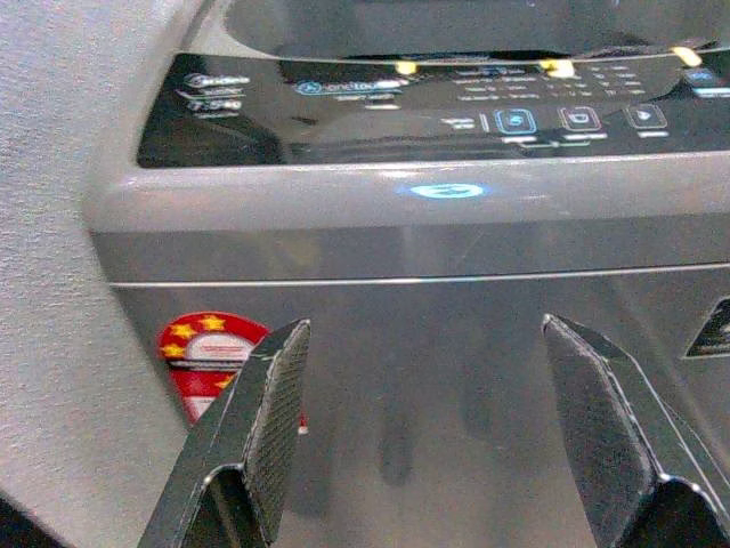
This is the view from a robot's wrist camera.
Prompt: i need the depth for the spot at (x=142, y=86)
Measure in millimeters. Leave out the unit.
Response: 233

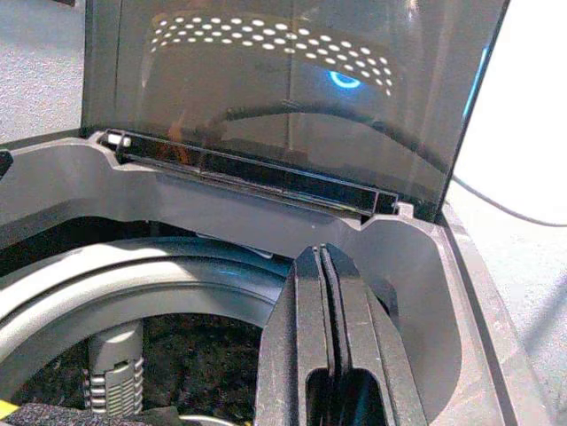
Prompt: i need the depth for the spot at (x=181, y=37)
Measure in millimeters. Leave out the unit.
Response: 387

